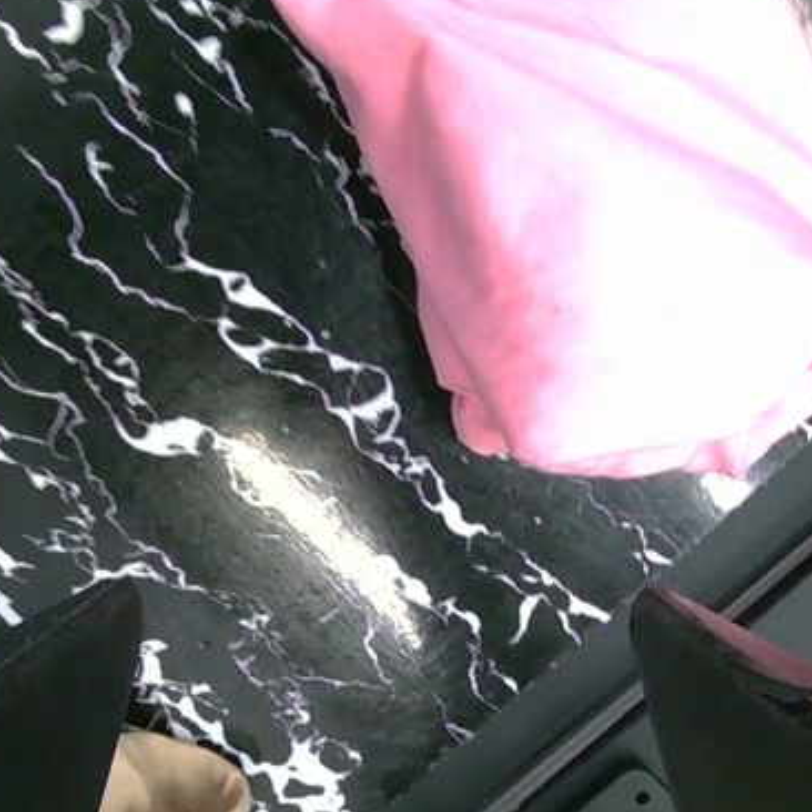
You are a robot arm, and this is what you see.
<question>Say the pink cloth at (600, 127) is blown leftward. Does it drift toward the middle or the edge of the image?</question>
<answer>the middle</answer>
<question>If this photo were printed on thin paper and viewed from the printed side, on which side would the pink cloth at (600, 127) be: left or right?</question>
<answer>right</answer>
